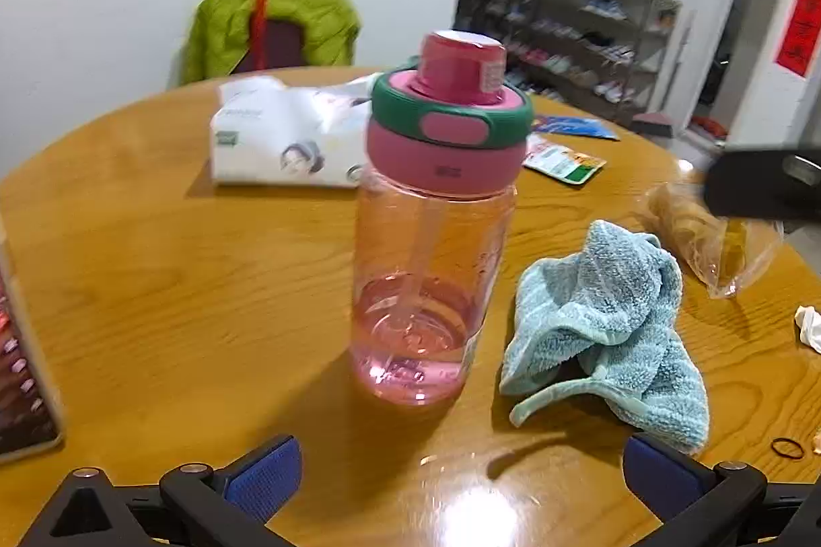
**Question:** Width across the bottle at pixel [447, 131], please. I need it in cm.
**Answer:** 6.9 centimetres

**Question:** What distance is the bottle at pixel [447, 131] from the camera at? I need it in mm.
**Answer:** 180 millimetres

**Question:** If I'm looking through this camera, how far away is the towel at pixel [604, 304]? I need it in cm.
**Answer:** 30.5 centimetres

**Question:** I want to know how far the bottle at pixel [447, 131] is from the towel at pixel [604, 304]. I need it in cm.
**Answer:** 16.8 centimetres

